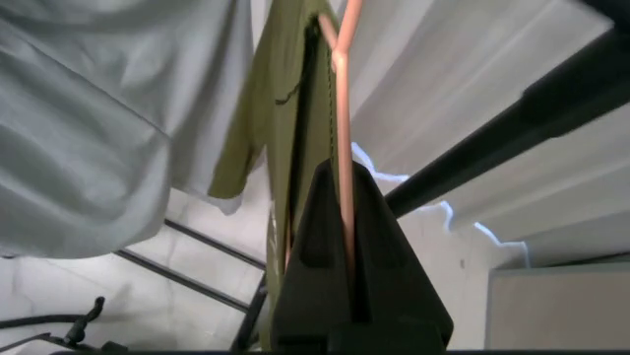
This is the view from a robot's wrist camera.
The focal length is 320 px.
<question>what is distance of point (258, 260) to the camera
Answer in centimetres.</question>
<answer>107.9 centimetres</answer>
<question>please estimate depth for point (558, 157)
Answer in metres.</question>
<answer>0.845 metres</answer>
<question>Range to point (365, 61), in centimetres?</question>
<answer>82.7 centimetres</answer>
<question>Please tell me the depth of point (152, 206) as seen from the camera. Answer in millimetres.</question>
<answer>581 millimetres</answer>
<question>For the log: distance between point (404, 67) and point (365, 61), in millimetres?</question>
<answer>101 millimetres</answer>
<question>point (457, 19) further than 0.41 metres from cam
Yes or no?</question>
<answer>yes</answer>
